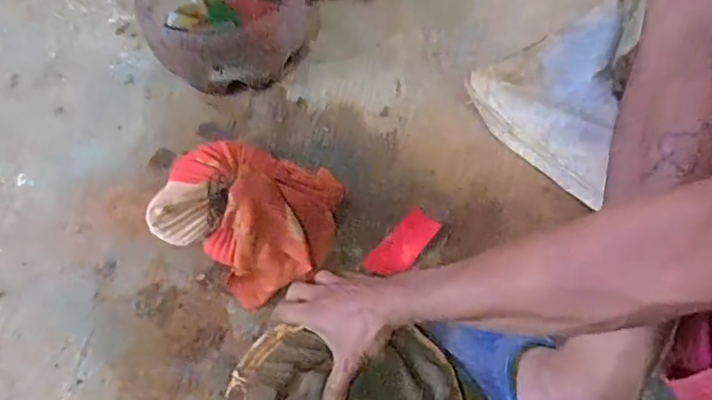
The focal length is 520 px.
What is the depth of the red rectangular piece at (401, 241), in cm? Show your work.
Edge pixels: (432, 218), (376, 274)
Physical size ~ 10.3 cm
Apparent size = sqrt((432 - 376)**2 + (274 - 218)**2) = 79 px
Distance = focal length * physical size / apparent size = 520 * 10.3 / 79 = 67.8 cm
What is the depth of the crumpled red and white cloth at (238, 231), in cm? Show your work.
Edge pixels: (177, 158), (316, 272)
Physical size ~ 22.4 cm
Apparent size = sqrt((316 - 177)**2 + (272 - 158)**2) = 180 px
Distance = focal length * physical size / apparent size = 520 * 22.4 / 180 = 64.7 cm
